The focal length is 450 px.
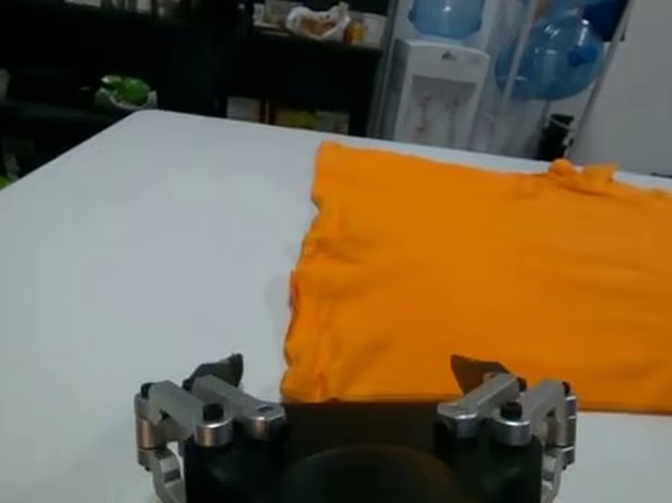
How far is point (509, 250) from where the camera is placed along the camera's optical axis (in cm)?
40.4

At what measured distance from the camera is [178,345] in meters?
0.247

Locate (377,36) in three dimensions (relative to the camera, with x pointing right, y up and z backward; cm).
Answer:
(15.0, 79.4, -166.3)

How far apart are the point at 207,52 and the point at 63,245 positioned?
3.568 feet

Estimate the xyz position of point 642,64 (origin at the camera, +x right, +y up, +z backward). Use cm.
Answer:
(135.5, 82.5, -200.7)

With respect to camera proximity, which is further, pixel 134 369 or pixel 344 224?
pixel 344 224

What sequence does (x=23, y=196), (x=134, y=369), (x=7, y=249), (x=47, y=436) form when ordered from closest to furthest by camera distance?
1. (x=47, y=436)
2. (x=134, y=369)
3. (x=7, y=249)
4. (x=23, y=196)

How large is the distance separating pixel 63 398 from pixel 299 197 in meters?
0.290

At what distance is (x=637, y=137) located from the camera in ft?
7.090

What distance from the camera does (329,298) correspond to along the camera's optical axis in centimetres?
29.4

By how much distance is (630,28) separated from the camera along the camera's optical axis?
6.344 feet

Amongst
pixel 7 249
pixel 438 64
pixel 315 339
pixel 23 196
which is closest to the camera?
pixel 315 339

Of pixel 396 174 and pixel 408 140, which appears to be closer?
pixel 396 174

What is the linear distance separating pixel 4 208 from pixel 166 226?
0.127 meters

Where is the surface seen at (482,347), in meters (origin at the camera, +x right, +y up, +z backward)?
(0.088, -0.058, -0.272)

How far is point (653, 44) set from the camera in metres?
1.968

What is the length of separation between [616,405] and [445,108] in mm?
1598

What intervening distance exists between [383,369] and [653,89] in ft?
8.000

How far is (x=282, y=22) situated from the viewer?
1664 millimetres

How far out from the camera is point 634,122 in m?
2.128

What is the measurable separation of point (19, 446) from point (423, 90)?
5.485 ft

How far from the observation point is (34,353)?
227 millimetres

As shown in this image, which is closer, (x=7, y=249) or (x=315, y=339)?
(x=315, y=339)
